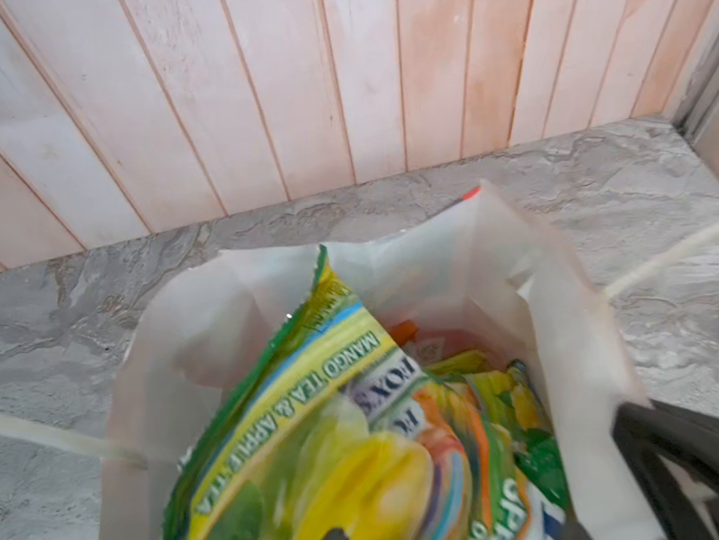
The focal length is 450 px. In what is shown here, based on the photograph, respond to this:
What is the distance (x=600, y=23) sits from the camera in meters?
0.461

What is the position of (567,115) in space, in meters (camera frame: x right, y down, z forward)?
(0.270, -0.187, 0.546)

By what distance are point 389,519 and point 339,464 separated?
0.069ft

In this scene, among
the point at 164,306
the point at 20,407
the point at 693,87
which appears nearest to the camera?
the point at 164,306

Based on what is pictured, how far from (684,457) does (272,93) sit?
43.5cm

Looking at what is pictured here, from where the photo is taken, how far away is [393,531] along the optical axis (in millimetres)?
126

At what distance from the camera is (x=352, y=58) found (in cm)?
44.6

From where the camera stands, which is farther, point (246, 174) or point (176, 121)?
point (246, 174)

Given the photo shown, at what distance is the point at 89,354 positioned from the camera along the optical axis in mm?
474

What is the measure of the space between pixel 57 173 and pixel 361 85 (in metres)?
0.284

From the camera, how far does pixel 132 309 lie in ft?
1.626

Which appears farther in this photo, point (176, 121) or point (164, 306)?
point (176, 121)

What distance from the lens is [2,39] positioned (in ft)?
1.286

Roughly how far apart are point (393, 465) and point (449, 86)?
1.427 feet

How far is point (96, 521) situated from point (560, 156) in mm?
582

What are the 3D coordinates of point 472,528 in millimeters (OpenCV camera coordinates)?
(37, 78, 137)

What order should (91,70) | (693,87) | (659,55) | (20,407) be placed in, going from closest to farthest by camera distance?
1. (91,70)
2. (20,407)
3. (659,55)
4. (693,87)

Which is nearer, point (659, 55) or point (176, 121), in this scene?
point (176, 121)

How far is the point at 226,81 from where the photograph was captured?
1.447ft

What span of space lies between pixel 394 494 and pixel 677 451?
87mm

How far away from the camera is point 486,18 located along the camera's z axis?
43.8 centimetres

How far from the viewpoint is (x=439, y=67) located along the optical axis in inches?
18.39

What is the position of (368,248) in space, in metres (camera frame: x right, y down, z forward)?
(0.005, -0.008, 0.190)
